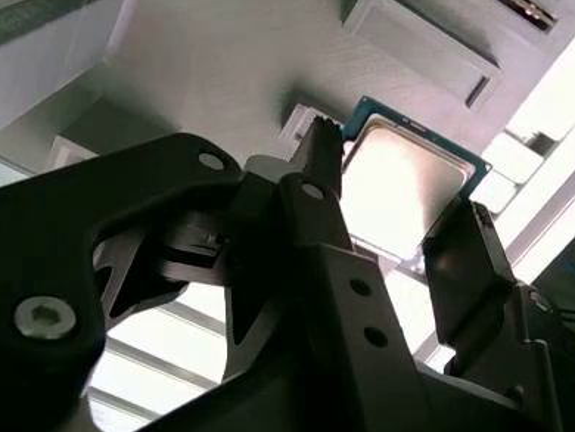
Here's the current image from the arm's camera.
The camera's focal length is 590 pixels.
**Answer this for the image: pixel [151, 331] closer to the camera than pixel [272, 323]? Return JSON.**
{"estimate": false}

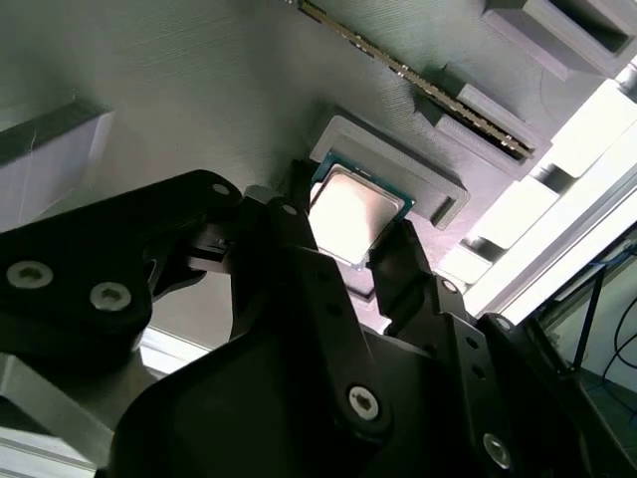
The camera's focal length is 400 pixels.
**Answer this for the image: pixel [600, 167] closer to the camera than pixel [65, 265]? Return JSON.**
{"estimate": false}

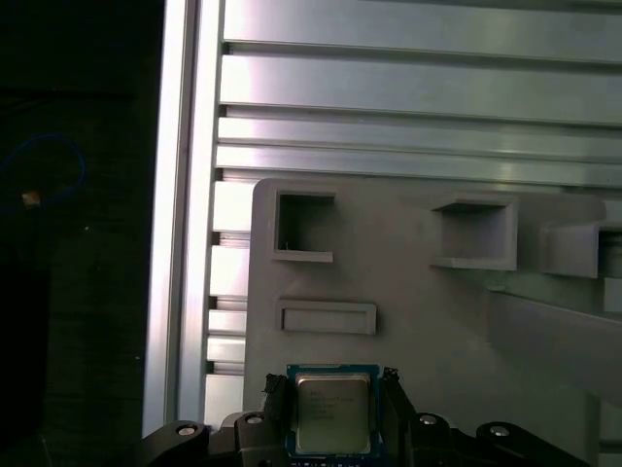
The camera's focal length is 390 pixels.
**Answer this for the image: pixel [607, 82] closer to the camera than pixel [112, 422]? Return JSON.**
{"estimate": true}

